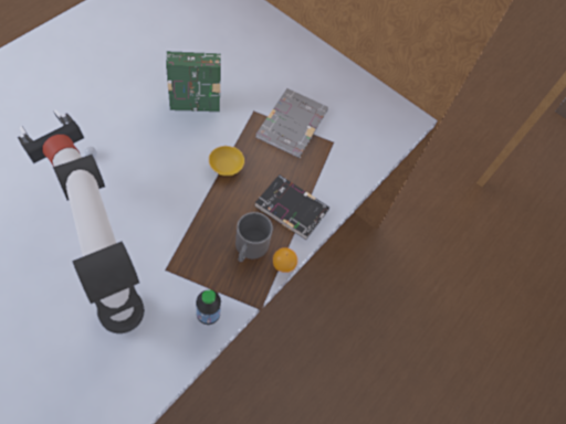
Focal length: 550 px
[request] Compute the norm of the vector from point (242, 219) to the bottle at pixel (208, 307).
[reply] 0.9 feet
[request] For this image, is the camera closer to the bottle at pixel (208, 307) or not, when compared with the bowl at pixel (226, 160)?
[reply] yes
[request] Tell me the distance between the bowl at pixel (226, 160) and the box at pixel (194, 81).
[reply] 0.8 feet
[request] which of point (301, 103) and point (242, 219) does the camera see from farther away
[reply] point (301, 103)
